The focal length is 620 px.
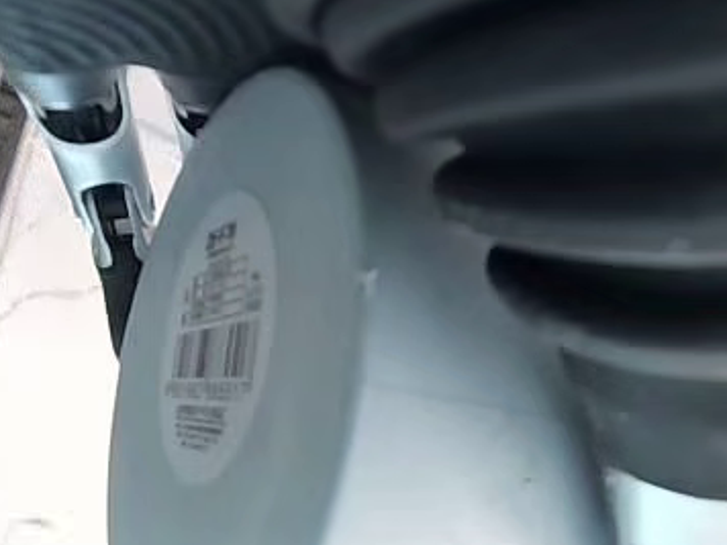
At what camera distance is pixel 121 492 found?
108 mm

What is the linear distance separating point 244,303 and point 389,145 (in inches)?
1.15

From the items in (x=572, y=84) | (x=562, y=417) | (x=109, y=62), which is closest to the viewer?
(x=572, y=84)

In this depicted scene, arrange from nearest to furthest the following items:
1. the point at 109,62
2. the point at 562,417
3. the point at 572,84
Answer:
the point at 572,84 → the point at 562,417 → the point at 109,62

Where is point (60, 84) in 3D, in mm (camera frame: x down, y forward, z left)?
(-32, 111, 51)

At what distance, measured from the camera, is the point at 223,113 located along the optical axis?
0.104m

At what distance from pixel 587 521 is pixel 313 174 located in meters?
0.057

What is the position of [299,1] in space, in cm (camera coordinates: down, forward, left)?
(-2.7, 6.6, 0.6)

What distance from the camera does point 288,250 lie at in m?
0.079

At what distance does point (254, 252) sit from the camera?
0.086 metres

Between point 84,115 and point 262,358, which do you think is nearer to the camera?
point 262,358

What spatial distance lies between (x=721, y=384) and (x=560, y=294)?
0.017 m

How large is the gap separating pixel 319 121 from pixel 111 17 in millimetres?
35

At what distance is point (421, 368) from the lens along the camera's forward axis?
67 millimetres

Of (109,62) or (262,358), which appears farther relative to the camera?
(109,62)

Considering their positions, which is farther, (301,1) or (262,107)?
(262,107)

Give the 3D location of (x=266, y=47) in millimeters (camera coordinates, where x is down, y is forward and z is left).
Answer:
(-32, 92, 14)

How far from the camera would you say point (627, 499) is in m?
0.072

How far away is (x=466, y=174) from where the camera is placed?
0.216 feet

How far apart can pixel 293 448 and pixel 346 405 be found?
1.1cm

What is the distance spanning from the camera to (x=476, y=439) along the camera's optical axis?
69mm

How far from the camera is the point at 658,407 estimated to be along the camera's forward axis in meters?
0.061

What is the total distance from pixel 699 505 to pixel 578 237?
0.035 m
